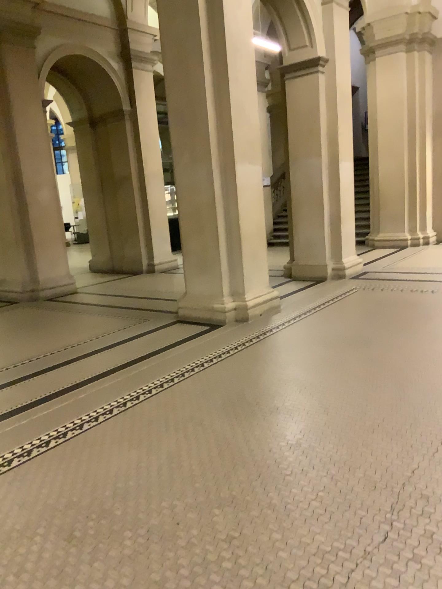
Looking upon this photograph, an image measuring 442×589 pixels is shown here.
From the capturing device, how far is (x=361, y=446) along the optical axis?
2637mm

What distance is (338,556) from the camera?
1.87m

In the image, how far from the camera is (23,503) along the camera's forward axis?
7.81ft

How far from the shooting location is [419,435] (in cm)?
271

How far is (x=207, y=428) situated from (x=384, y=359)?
170 cm

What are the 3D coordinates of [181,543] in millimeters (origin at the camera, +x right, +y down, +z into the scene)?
(-157, 1051, 2021)

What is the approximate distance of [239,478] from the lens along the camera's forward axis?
8.02 feet

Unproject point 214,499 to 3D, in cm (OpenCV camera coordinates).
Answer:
(-3, 99, 229)

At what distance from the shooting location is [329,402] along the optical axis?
3217 millimetres

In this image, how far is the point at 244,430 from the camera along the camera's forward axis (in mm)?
2943

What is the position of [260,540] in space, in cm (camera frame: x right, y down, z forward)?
(16, 103, 199)

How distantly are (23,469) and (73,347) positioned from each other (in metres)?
2.34

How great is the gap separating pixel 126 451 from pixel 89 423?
53 cm

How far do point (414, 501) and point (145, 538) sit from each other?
118 centimetres

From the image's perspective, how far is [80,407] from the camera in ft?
11.5

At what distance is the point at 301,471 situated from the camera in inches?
96.5
